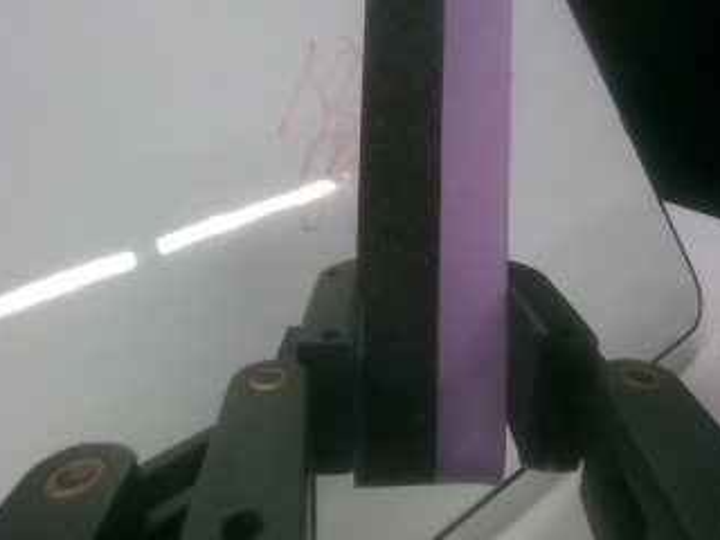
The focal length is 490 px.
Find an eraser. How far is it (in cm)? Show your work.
Location: (439, 226)
Endpoints: (359, 241), (508, 244)
Size in pixels = sqrt((508 - 359)^2 + (244 - 241)^2) = 149 px
Actual size: about 2.6 cm
Depth = focal length * actual size / size in pixels = 490 * 2.6 / 149 = 8.6 cm
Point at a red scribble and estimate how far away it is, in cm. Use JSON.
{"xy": [325, 124], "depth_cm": 22.4}
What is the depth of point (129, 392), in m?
0.165
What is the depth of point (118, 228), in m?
0.176
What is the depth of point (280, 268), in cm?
19.9
